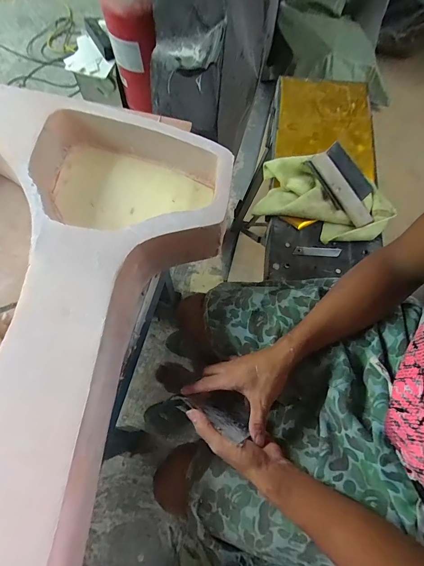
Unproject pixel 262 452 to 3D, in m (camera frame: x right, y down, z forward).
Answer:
(0.069, 0.230, 0.434)

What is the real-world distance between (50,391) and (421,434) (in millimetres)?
415

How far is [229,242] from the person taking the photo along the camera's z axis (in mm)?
1447

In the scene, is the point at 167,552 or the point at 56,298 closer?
the point at 56,298

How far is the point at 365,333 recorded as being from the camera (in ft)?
1.63

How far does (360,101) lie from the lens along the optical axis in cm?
86.3

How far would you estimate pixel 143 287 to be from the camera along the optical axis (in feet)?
1.95

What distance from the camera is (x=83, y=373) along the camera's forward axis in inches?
15.71

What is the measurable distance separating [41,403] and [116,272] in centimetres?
19.2

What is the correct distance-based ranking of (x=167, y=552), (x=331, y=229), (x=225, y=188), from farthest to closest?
(x=167, y=552) > (x=331, y=229) > (x=225, y=188)

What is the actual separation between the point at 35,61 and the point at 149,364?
6.889 feet

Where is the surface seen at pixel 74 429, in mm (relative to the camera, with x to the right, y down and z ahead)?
(-164, 174, 380)

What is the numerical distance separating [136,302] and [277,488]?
0.36m

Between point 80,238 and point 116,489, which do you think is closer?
point 80,238

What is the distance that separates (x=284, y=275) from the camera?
2.198ft

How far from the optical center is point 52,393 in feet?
1.27

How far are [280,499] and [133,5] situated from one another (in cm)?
161.2

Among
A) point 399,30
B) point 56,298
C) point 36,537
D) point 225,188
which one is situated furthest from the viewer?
point 399,30

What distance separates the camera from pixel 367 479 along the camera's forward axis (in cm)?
43.1

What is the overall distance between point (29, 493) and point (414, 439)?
427 millimetres

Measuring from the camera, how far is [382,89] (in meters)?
1.77

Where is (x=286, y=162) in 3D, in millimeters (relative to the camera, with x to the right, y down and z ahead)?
(173, -280, 745)

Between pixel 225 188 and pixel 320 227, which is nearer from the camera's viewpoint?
pixel 225 188
